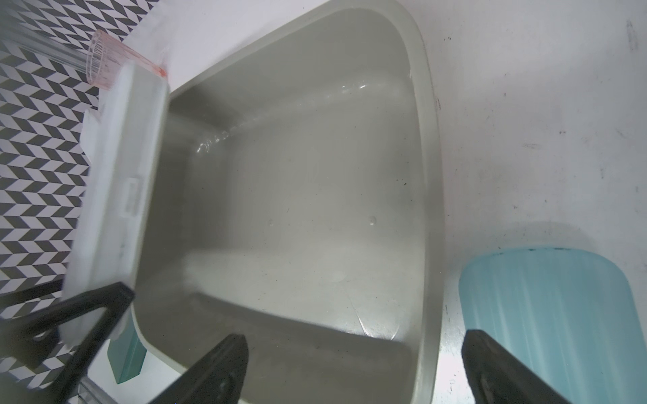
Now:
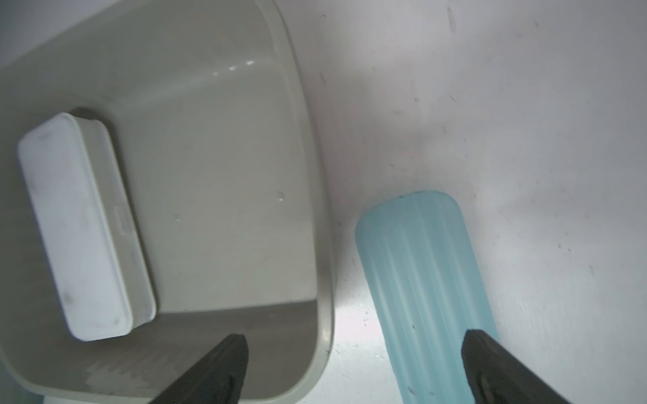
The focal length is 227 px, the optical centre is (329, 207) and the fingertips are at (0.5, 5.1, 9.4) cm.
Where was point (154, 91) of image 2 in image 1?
[272, 110]
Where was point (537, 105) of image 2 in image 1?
out of view
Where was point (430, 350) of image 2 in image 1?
out of view
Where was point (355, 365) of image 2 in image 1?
out of view
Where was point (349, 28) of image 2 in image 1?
[479, 49]
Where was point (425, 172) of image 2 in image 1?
[566, 224]
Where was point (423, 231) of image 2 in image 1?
[559, 296]
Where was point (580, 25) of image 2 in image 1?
out of view
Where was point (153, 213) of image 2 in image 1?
[250, 214]
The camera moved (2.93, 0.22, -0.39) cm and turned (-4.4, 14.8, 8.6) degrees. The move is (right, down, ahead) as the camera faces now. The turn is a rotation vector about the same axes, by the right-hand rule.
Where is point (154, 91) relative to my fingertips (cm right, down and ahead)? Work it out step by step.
Match in image 1: (272, 110)
Lens distortion: small, but non-square pixels can throw off triangulation
Depth by eye ≈ 21.0 cm
Right of the camera ≈ -16.3 cm
Down from the camera ≈ -10.0 cm
Offset = (right, down, depth) − fingertips = (-16.3, -10.0, 21.0) − (0.5, 5.1, 9.4) = (-16.8, -15.1, 11.6) cm
Between the fingers? no
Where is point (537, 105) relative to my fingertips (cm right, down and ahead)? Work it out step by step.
Match in image 1: out of view, so can't triangulate
Depth by eye ≈ 14.8 cm
Right of the camera ≈ 13.6 cm
Down from the camera ≈ -6.2 cm
Offset = (right, down, depth) − fingertips = (13.6, -6.2, 14.8) − (0.5, 5.1, 9.4) = (13.1, -11.3, 5.4) cm
Between the fingers? no
